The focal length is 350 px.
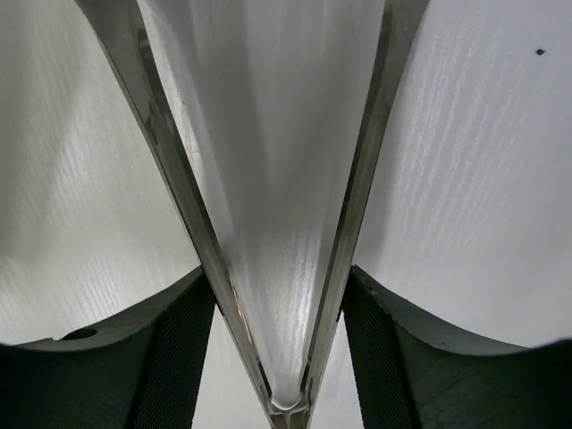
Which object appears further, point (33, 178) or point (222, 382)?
point (222, 382)

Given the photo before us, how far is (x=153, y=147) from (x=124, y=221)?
35mm

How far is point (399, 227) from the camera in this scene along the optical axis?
136 millimetres

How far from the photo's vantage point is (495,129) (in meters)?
0.115

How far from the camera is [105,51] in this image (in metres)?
0.102

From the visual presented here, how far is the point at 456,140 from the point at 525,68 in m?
0.027

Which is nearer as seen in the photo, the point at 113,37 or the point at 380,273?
the point at 113,37

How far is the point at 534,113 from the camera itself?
11.2 centimetres

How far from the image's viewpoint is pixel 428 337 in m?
0.072

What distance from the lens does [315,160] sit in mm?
121

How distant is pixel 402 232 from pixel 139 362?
10.4 cm

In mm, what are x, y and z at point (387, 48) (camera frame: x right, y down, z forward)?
(30, -49, 102)

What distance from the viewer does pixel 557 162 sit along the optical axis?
0.121m

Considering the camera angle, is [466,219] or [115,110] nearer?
[115,110]

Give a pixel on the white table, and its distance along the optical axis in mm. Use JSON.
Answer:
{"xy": [465, 161], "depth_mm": 121}

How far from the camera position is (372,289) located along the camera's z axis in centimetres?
10.8

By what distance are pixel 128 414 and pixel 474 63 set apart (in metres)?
0.126

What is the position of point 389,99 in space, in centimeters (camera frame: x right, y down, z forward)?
(3.3, -3.7, 11.0)
